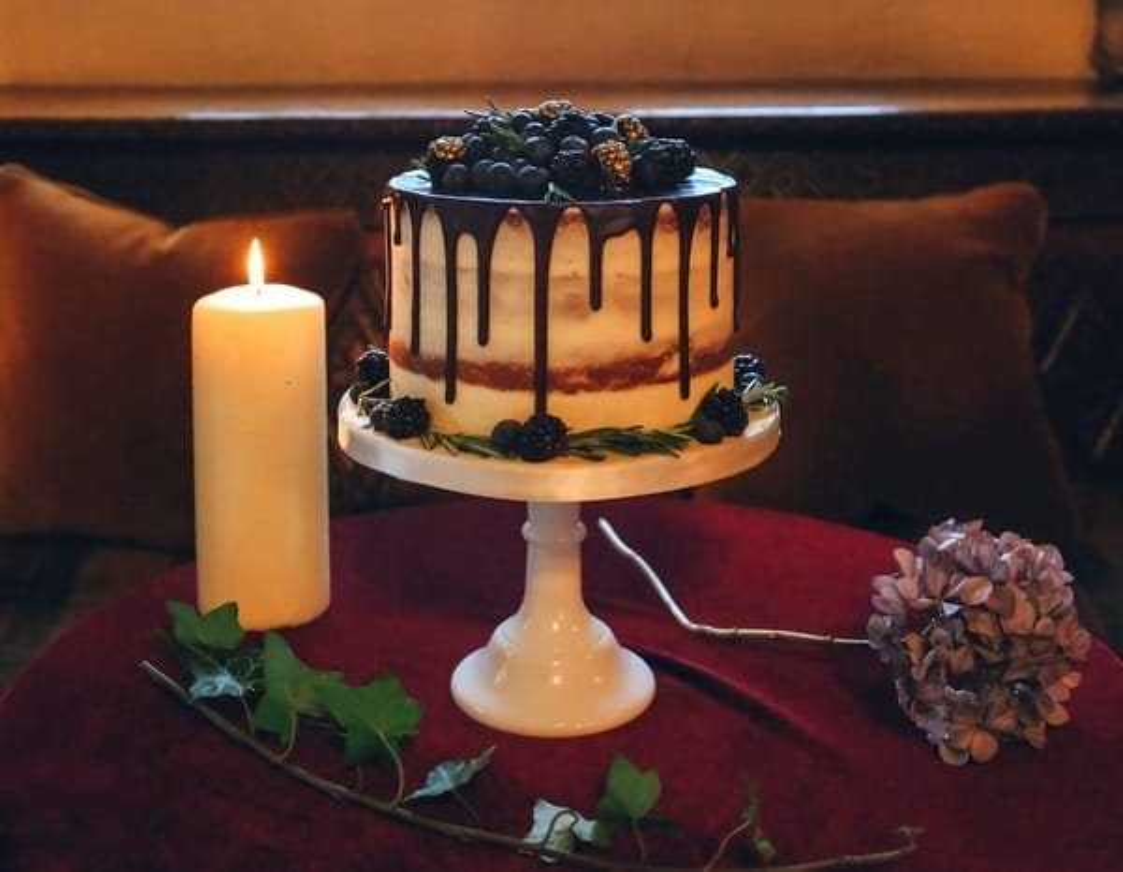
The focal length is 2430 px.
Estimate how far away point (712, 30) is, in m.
2.116
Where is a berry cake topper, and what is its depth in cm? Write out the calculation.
Location: (556, 156)
Edge pixels: (425, 156), (693, 156)
Size in the image = 693 - 425 = 268 px
Real size ≈ 14.1 cm
Depth = focal length × real size / size in the image = 2430 × 14.1 / 268 = 127.8 cm
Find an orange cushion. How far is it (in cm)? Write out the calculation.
Location: (903, 360)
Edge pixels: (843, 203), (962, 517)
Size in the image = √((962 - 843)² + (517 - 203)²) = 336 px
Real size ≈ 25.1 cm
Depth = focal length × real size / size in the image = 2430 × 25.1 / 336 = 181.5 cm
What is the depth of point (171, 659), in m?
1.382
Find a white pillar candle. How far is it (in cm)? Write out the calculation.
Location: (259, 450)
Edge pixels: (255, 240), (266, 625)
Size in the image = √((266 - 255)² + (625 - 240)²) = 385 px
Real size ≈ 22.3 cm
Depth = focal length × real size / size in the image = 2430 × 22.3 / 385 = 140.8 cm
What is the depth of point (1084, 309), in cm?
201.1
